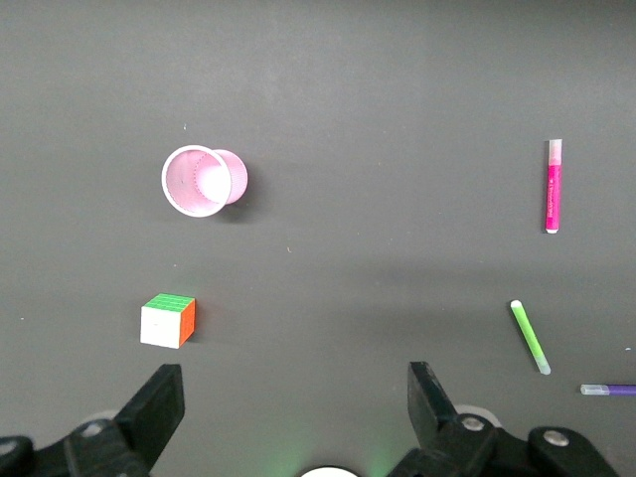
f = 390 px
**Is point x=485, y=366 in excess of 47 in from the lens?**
No.

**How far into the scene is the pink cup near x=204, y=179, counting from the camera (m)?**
About 0.581 m.

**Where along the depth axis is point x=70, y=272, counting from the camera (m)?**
About 0.635 m.

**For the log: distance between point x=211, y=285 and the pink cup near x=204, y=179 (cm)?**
About 17.0 cm.

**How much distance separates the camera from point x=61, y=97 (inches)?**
About 22.6 in.

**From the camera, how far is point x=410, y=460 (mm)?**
About 84 mm.

